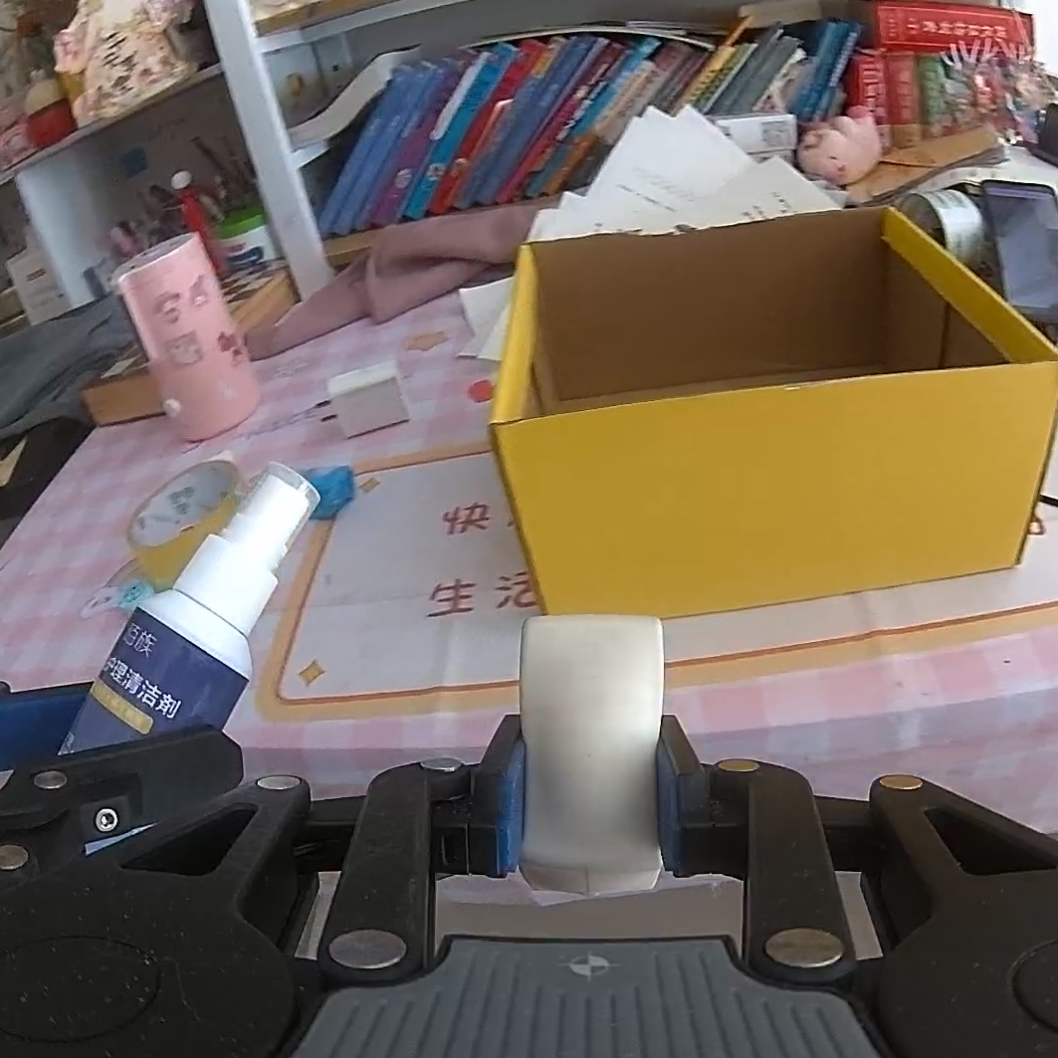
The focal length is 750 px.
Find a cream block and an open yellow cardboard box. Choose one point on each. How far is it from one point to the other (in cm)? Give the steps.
Cream block: at (592, 740), depth ~ 12.9 cm
Open yellow cardboard box: at (769, 481), depth ~ 29.1 cm
Offset across the image ~ 9.6 cm
Depth offset = 29.1 - 12.9 = 16.2 cm
Total distance = sqrt(offset across the image**2 + depth offset**2) = sqrt(9.6**2 + 16.2**2) = 18.8 cm
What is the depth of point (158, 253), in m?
0.492
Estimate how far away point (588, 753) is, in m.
0.128
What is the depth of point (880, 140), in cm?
70.0
